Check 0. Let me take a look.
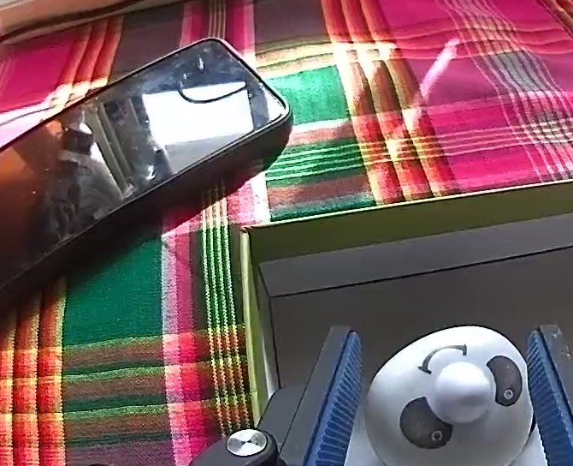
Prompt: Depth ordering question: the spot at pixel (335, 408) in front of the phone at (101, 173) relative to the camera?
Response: yep

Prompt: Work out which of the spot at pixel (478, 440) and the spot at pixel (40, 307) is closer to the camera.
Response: the spot at pixel (478, 440)

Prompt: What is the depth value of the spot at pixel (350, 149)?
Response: 19.4 cm

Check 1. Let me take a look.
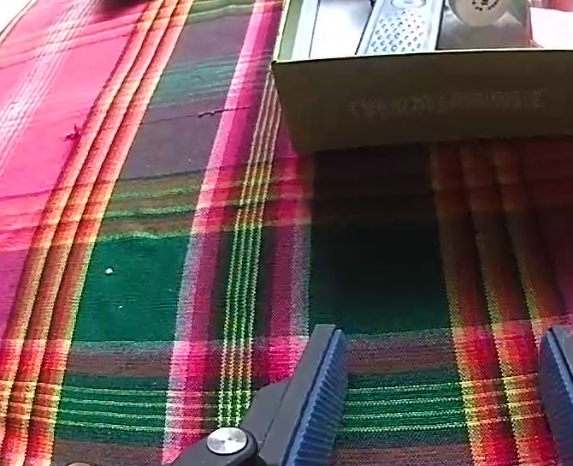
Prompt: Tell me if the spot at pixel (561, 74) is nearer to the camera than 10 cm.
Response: nope

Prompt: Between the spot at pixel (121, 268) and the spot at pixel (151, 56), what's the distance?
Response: 12.0 cm

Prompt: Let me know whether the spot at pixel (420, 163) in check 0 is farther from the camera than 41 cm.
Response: nope

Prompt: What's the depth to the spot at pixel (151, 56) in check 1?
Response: 23.9 cm

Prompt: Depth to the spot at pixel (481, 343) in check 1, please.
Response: 12.2 cm

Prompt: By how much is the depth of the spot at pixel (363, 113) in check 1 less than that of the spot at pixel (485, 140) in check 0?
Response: 3.5 cm

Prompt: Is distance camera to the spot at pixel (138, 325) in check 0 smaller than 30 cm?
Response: yep

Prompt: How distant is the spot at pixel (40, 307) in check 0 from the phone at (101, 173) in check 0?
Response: 5.3 cm

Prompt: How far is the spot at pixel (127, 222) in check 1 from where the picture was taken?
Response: 17.5 cm

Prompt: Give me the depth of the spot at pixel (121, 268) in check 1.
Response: 16.4 cm

